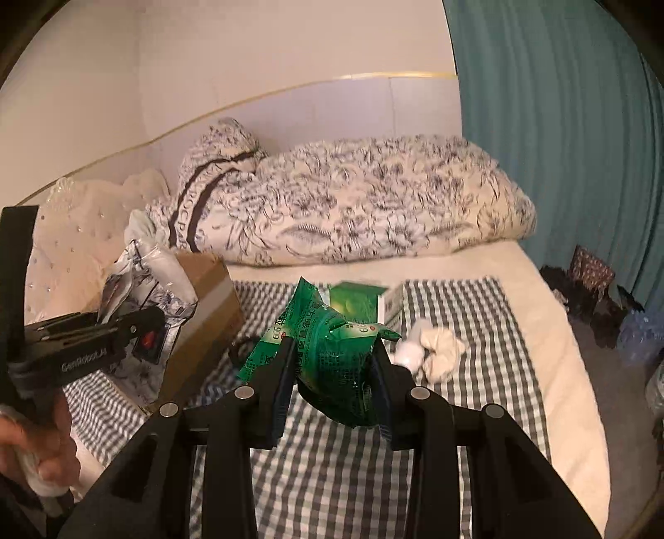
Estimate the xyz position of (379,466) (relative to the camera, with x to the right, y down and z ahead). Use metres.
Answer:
(0.056, 0.218, 0.236)

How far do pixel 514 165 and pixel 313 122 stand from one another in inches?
42.63

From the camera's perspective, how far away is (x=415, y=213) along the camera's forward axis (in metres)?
0.585

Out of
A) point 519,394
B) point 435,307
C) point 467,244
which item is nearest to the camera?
point 519,394

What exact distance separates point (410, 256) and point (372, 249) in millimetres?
101

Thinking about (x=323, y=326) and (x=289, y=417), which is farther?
(x=289, y=417)

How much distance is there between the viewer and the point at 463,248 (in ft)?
1.990

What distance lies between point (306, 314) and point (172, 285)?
120 millimetres

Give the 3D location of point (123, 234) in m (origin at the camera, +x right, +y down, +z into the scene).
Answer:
(-0.864, -0.184, 0.796)

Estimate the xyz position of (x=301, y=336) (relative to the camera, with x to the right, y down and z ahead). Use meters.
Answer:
(-0.015, 0.028, 0.123)

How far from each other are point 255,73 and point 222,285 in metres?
1.313

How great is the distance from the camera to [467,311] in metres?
0.410

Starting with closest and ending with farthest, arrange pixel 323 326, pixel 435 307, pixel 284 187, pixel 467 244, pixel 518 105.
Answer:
pixel 323 326 → pixel 435 307 → pixel 467 244 → pixel 284 187 → pixel 518 105

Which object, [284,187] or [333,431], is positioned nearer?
[333,431]

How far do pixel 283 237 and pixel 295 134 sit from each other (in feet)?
2.892

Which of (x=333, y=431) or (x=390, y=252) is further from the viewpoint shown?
(x=390, y=252)

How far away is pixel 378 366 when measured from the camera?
0.305 feet

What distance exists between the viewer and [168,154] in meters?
1.448

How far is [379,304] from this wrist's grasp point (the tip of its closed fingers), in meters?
0.225

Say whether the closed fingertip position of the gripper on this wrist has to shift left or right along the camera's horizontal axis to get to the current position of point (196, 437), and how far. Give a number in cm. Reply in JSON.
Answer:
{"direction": "left", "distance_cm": 4.3}

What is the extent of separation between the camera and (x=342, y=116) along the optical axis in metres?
1.093

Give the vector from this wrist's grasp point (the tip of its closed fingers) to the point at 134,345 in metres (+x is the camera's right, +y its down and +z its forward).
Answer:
(-0.151, 0.014, 0.018)

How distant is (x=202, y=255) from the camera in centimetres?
44.7

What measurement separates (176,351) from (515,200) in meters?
0.874

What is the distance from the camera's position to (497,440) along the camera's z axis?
49 millimetres

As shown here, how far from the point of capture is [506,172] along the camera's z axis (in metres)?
1.032

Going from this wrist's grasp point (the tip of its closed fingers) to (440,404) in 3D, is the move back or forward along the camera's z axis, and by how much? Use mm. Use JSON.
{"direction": "back", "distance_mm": 61}
